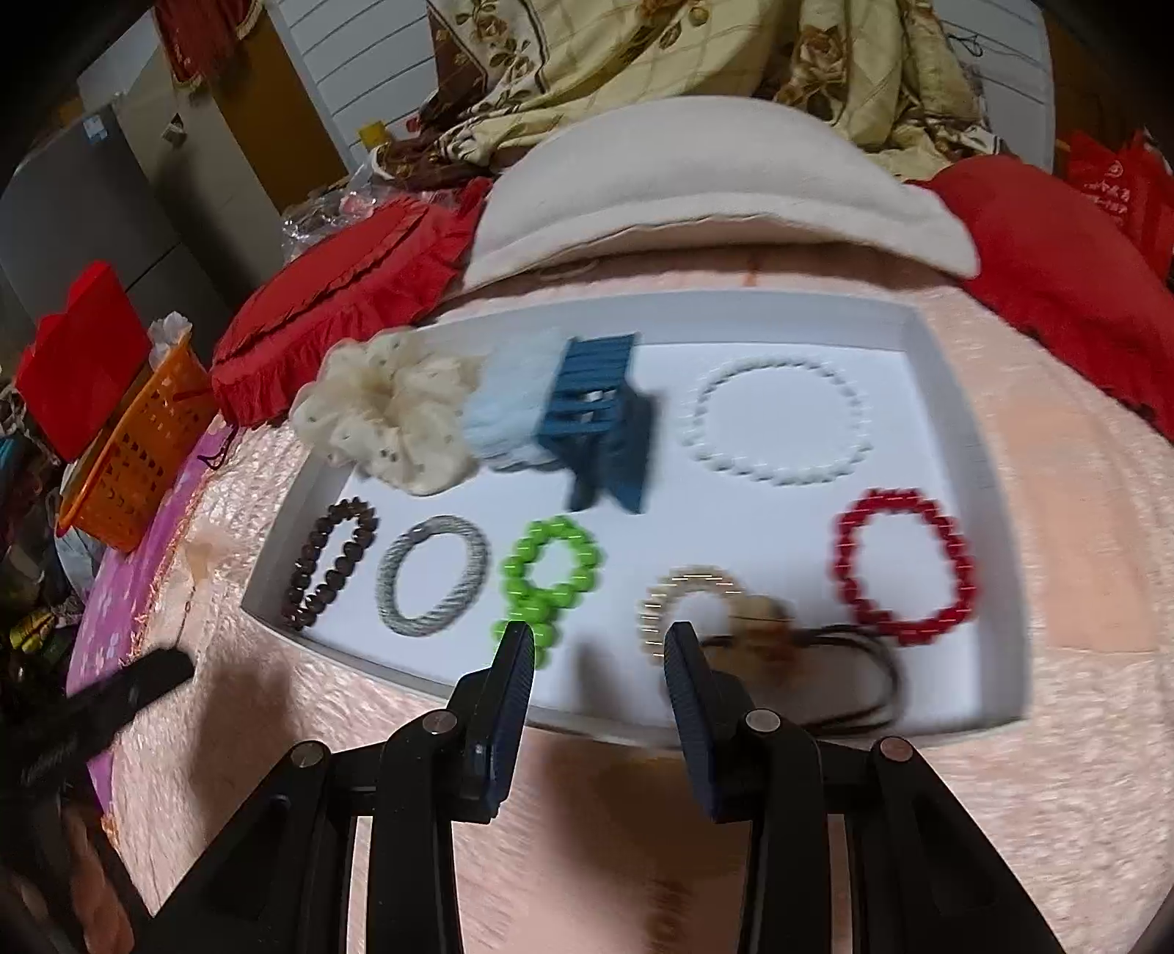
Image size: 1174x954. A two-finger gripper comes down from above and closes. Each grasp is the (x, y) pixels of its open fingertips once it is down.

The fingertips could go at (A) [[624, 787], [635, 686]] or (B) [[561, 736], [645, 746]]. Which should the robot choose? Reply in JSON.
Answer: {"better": "A", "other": "too_narrow"}

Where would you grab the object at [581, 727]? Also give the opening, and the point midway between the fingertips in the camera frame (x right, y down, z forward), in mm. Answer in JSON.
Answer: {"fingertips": [[593, 774], [610, 690]], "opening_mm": 30, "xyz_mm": [4, 71, 141]}

